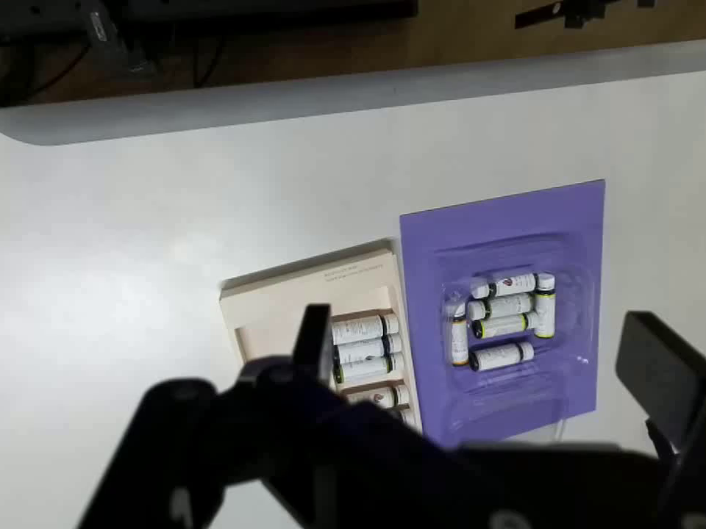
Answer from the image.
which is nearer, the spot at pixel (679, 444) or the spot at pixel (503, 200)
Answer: spot at pixel (679, 444)
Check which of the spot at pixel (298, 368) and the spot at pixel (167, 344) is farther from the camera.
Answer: spot at pixel (167, 344)
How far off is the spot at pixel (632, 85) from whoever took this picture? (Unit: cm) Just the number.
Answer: 60.3
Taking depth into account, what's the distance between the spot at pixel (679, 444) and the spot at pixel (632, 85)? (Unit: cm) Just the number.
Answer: 58.8
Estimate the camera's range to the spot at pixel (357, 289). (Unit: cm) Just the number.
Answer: 57.1
